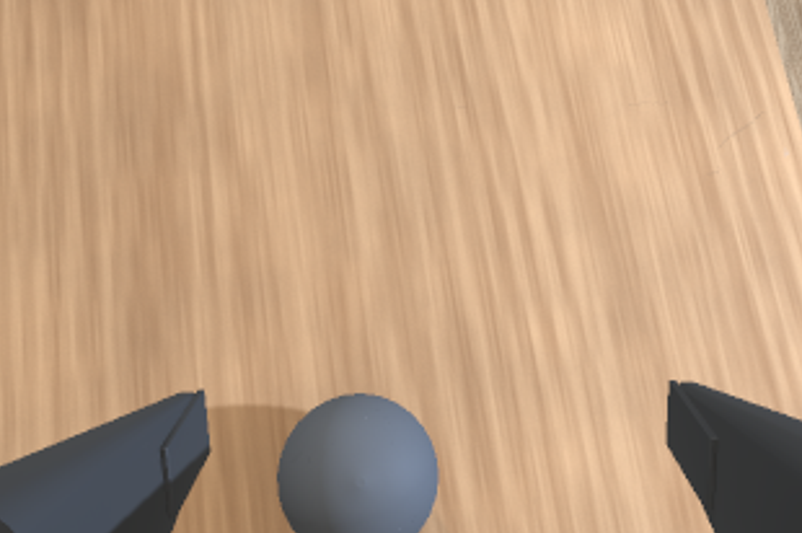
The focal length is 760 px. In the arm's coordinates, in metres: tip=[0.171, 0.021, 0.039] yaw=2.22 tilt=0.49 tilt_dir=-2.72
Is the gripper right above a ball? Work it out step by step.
Ball: at (358, 477)
Going straight down, the gripper lands at: (397, 413)
Gap right in the image ≈ -0.012 m
Gap up in the image ≈ -0.017 m
Image right, in the arm's axes = (cos(yaw), sin(yaw)) = (cos(2.22), sin(2.22)) = (-0.605, 0.797)
Image up, in the arm's axes = (-sin(yaw), cos(yaw)) = (-0.797, -0.605)
Move = gap right × image right + gap up × image up = -0.012 × (-0.605, 0.797) + (-0.017) × (-0.797, -0.605) = (0.021, 0.001) m
New position = tip + move = (0.171, 0.021) + (0.021, 0.001) = (0.192, 0.022) m
Length of the move = √(0.021² + 0.001²) = 0.021 m
Lined up (within 0.02 m)? 0.021 ≥ 0.02, so no
